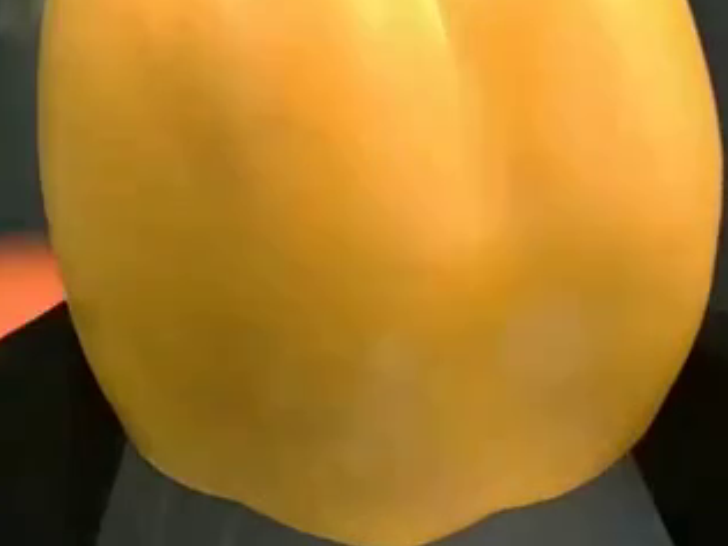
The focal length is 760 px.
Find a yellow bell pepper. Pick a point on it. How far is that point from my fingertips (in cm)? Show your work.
Where the fingertips would meet: at (390, 316), depth ≈ 10.9 cm
Yellow bell pepper: at (377, 142), depth ≈ 6.6 cm
Forward = object depth - fingertip depth = 6.6 - 10.9 = -4.3 cm
Right of the fingertips ≈ -0.5 cm
Down from the fingertips ≈ -2.2 cm
Distance = √(forward² + right² + down²) = √((-4.3)² + (-0.5)² + (-2.2)²) = 4.9 cm
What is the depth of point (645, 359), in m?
0.077
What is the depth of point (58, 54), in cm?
7.2
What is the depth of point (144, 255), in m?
0.073
